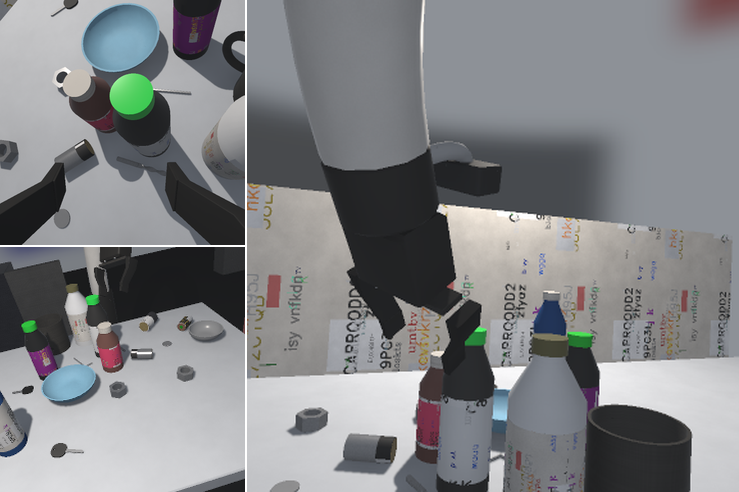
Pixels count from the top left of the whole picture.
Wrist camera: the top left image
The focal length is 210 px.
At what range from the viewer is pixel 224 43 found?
9.48 inches

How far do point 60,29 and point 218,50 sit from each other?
0.893ft

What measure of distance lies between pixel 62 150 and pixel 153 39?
0.700 ft

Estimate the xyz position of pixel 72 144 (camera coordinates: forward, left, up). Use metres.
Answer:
(0.305, 0.075, -0.032)

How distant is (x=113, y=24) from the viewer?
0.336 metres

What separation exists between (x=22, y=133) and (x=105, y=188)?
0.166m

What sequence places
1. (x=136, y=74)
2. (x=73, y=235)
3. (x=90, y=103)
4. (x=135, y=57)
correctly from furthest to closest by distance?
(x=135, y=57) → (x=73, y=235) → (x=90, y=103) → (x=136, y=74)

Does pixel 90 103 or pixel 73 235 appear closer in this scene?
pixel 90 103

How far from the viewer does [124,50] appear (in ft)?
1.065

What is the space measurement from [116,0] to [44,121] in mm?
246

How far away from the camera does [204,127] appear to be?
0.887ft

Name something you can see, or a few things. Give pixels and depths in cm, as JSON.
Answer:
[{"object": "coin", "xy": [61, 218], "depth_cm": 27.6}, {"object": "battery", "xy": [75, 155], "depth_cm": 27.2}, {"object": "bottle", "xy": [90, 99], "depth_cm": 21.0}, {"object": "hex key", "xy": [172, 91], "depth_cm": 29.0}]

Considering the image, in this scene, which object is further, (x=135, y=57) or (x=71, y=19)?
(x=71, y=19)

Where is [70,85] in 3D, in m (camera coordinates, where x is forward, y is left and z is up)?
(0.200, 0.052, 0.036)

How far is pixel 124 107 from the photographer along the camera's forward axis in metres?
0.137

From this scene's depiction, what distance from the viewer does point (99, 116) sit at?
22.9 centimetres

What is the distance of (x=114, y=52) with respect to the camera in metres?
0.328

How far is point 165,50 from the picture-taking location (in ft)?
1.029
